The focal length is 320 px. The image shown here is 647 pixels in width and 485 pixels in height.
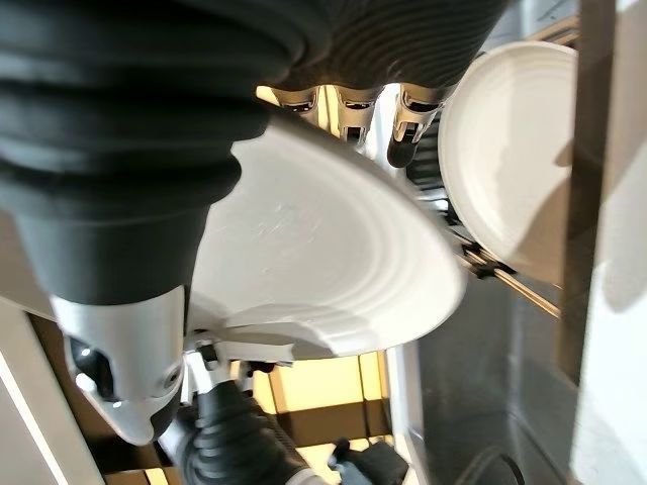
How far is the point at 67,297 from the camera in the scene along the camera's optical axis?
2.52 inches

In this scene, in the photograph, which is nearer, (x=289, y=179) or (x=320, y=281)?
(x=289, y=179)

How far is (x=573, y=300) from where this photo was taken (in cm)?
16.1

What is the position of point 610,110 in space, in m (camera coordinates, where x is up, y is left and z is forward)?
(0.056, -0.113, 0.119)

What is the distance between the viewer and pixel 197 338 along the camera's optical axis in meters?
0.175

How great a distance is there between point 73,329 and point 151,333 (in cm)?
1.5

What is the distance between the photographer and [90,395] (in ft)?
0.276

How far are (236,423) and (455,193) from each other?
0.299m

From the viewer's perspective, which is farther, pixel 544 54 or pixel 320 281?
pixel 544 54

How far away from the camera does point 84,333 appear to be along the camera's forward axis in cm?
6.9

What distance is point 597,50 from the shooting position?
11.9 centimetres

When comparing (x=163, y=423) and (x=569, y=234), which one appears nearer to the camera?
(x=163, y=423)

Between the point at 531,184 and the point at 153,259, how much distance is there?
31.8 centimetres

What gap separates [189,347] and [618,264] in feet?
0.642

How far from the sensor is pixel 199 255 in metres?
0.143

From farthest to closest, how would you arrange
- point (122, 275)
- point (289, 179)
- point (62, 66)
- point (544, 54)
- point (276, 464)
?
1. point (544, 54)
2. point (276, 464)
3. point (289, 179)
4. point (122, 275)
5. point (62, 66)

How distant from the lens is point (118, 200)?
0.168 feet

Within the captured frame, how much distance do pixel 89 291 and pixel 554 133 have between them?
313 mm

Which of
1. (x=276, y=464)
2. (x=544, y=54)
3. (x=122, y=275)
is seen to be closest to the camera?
(x=122, y=275)

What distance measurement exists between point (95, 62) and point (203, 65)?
1.4 centimetres

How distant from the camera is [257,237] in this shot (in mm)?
132

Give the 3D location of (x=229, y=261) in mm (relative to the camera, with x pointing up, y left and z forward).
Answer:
(-2, 38, 148)

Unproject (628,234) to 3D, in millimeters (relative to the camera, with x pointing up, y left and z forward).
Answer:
(9, -121, 121)
